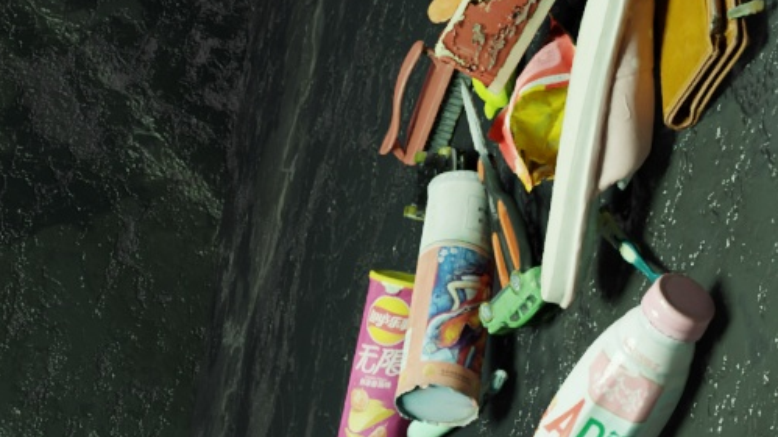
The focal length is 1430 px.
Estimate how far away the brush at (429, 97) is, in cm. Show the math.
Edges: (423, 41), (380, 155)
True span parallel to the image plane ≈ 12.7 cm
Span in pixels = √((423 − 380)² + (155 − 41)²) = 122 px
Depth = focal length × true span ÷ span in pixels = 1430 × 12.7 ÷ 122 = 148.9 cm
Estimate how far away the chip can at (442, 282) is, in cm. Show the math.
Edges: (473, 171), (434, 424)
True span parallel to the image plane ≈ 21.7 cm
Span in pixels = √((473 − 434)² + (424 − 171)²) = 256 px
Depth = focal length × true span ÷ span in pixels = 1430 × 21.7 ÷ 256 = 121.2 cm
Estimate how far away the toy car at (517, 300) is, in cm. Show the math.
Edges: (480, 322), (541, 268)
True span parallel to the image plane ≈ 6.4 cm
Span in pixels = √((541 − 480)² + (322 − 268)²) = 81 px
Depth = focal length × true span ÷ span in pixels = 1430 × 6.4 ÷ 81 = 113.0 cm
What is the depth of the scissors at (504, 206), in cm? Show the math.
Edges: (466, 83), (507, 285)
True span parallel to the image plane ≈ 17.4 cm
Span in pixels = √((507 − 466)² + (285 − 83)²) = 206 px
Depth = focal length × true span ÷ span in pixels = 1430 × 17.4 ÷ 206 = 120.8 cm
